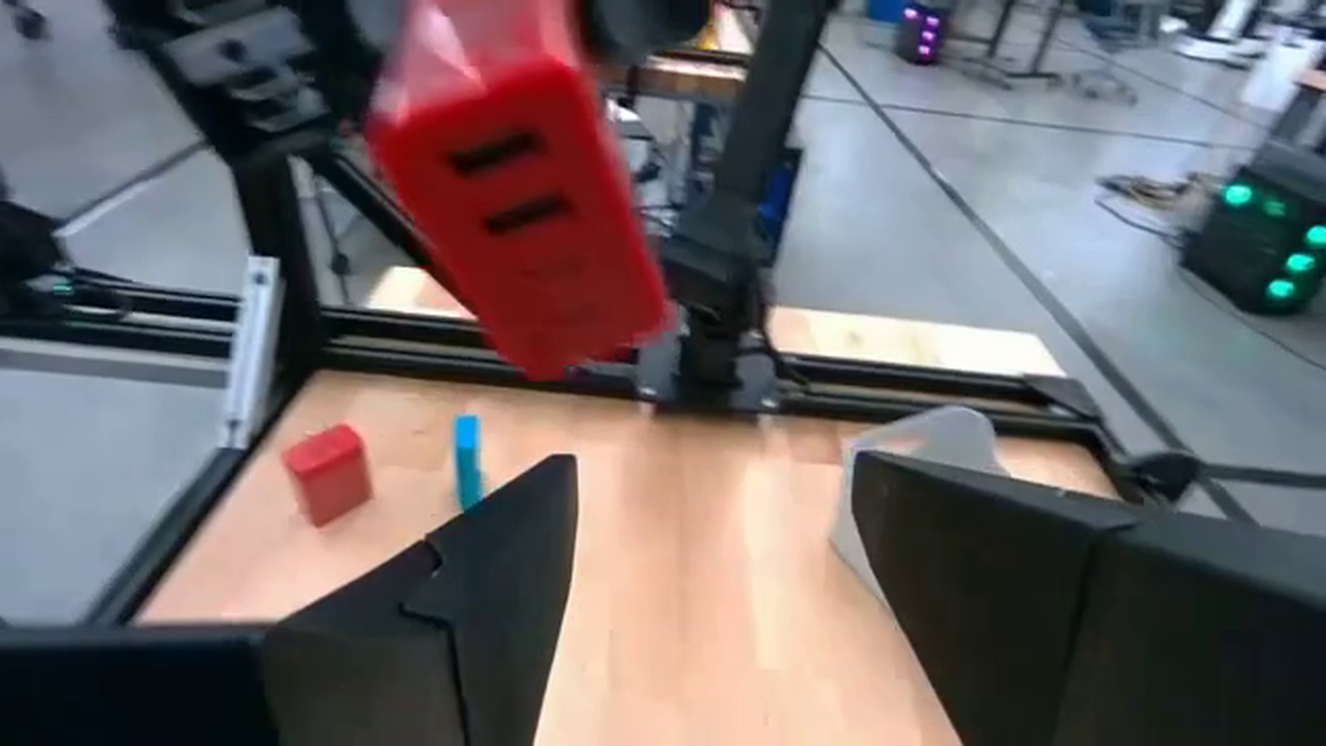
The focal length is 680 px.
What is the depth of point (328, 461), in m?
0.444
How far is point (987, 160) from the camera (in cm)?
413.9
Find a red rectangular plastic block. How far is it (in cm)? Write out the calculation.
Position in the image: (489, 137)
Edge pixels: (409, 212), (616, 147)
Span in pixels = √((616 - 409)² + (212 - 147)²) = 217 px
Real span ≈ 2.6 cm
Distance from the camera = focal length × real span / span in pixels = 680 × 2.6 / 217 = 8.1 cm
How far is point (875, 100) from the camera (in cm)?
476.1
